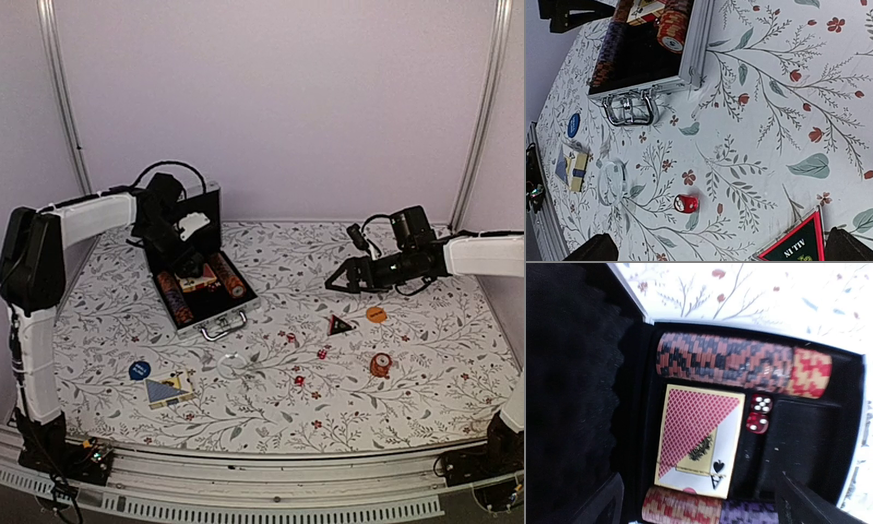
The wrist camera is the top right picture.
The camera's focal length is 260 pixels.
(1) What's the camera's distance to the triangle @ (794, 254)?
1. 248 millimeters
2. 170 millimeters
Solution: 2
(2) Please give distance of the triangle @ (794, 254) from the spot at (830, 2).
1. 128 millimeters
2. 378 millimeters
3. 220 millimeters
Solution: 3
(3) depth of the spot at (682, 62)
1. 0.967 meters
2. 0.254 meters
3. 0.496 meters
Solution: 2
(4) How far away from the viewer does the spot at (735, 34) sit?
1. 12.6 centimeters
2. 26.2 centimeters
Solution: 2
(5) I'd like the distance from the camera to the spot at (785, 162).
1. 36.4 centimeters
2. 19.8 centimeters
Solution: 2
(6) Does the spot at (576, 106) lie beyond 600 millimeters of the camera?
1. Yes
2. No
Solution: 2
